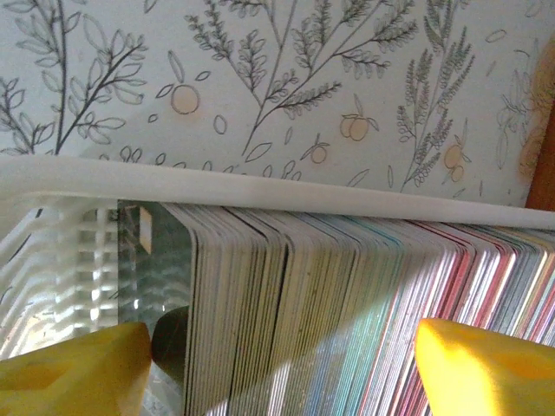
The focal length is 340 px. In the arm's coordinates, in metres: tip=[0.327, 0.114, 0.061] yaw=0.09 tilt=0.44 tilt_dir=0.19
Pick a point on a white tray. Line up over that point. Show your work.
White tray: at (261, 196)
Spot straight below the gripper: (284, 336)
Error right in the picture ≈ -0.002 m
Error up in the picture ≈ 0.038 m
Picture right, in the arm's axes = (cos(yaw), sin(yaw)) = (cos(0.09), sin(0.09)) = (0.996, 0.090)
Picture up, in the arm's axes = (-sin(yaw), cos(yaw)) = (-0.090, 0.996)
Move = error right · picture right + error up · picture up = -0.002 · (0.996, 0.090) + 0.038 · (-0.090, 0.996) = (-0.005, 0.038) m
Goal = tip + move = (0.327, 0.114) + (-0.005, 0.038) = (0.322, 0.152) m
Length of the move = √((-0.005)² + 0.038²) = 0.038 m
Lined up before the move (within 0.02 m)? 0.038 ≥ 0.02, so no
